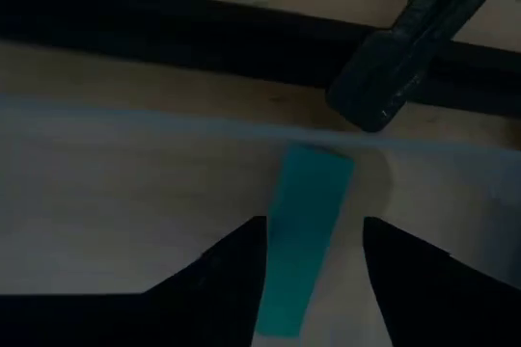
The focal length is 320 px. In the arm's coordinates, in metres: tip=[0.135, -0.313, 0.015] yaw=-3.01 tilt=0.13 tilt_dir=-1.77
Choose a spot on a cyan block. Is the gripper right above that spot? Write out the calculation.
Cyan block: pixel (308, 223)
Spot straight below the gripper: (312, 216)
Error right in the image ≈ -0.002 m
Error up in the image ≈ -0.003 m
Image right, in the arm's axes = (cos(yaw), sin(yaw)) = (cos(-3.01), sin(-3.01)) = (-0.991, -0.131)
Image up, in the arm's axes = (-sin(yaw), cos(yaw)) = (0.131, -0.991)
Move = error right * image right + error up * image up = -0.002 * (-0.991, -0.131) + (-0.003) * (0.131, -0.991) = (0.002, 0.003) m
Target = tip + move = (0.135, -0.313) + (0.002, 0.003) = (0.137, -0.310) m
Length of the move = sqrt(0.002^2 + 0.003^2) = 0.004 m
Lined up (within 0.02 m)? 0.004 < 0.02, so yes
